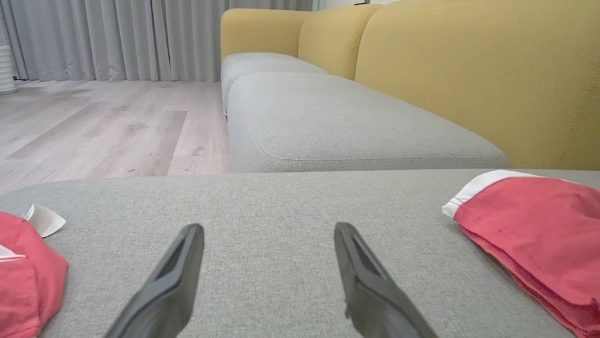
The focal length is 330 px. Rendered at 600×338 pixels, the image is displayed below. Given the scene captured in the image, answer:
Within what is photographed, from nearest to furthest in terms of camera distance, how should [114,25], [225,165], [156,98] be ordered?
[225,165]
[156,98]
[114,25]

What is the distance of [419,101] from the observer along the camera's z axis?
115.5 centimetres

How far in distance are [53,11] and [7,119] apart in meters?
1.746

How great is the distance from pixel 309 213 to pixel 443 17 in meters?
1.004

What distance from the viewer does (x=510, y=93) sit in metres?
0.809

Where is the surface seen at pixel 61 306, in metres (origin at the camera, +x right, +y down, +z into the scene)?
(-0.157, 0.089, 0.189)

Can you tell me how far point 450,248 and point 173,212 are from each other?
0.253 meters

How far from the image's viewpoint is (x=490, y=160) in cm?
71.7

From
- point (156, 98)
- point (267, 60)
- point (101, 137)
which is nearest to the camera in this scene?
point (101, 137)

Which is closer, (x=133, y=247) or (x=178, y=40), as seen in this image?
(x=133, y=247)

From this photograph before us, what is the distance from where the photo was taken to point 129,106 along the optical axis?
92.69 inches

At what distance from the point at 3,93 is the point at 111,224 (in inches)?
128.59

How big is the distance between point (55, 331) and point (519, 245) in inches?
12.73

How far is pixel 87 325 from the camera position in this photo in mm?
178

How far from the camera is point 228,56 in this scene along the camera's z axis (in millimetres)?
2638

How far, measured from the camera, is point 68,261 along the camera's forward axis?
0.230m

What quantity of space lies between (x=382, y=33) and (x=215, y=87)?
2.143m

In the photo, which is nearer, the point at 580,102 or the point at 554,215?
the point at 554,215

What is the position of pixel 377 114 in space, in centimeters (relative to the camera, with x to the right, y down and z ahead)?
(18.2, -12.7, 82.2)

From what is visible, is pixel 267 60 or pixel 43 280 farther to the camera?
pixel 267 60

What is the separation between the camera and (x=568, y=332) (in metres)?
0.210

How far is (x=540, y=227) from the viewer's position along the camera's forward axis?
0.256 m

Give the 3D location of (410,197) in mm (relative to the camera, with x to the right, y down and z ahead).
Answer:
(121, 32, 373)
